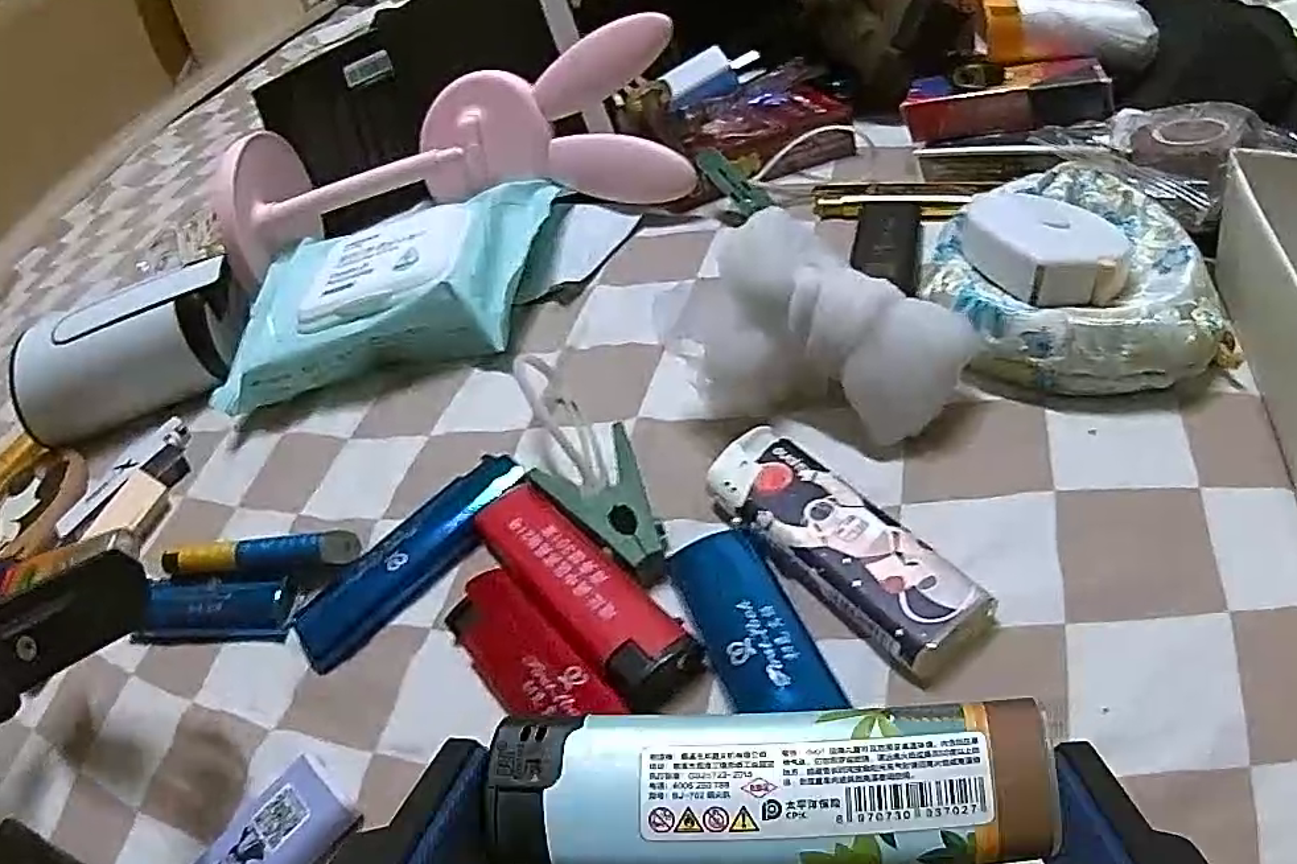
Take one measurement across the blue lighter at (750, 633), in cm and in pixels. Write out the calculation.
Actual size ≈ 2.2 cm
Endpoints: (708, 658), (794, 609)
Size in the image = √((794 − 708)² + (658 − 609)²) = 99 px
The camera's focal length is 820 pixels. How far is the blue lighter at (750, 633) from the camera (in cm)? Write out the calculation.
Depth = focal length × actual size ÷ size in the image = 820 × 2.2 ÷ 99 = 18.2 cm
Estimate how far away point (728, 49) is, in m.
0.36
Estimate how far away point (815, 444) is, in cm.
21.8
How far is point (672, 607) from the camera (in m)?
0.19
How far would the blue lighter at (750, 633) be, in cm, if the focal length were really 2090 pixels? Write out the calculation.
Depth = focal length × actual size ÷ size in the image = 2090 × 2.2 ÷ 99 = 46.4 cm
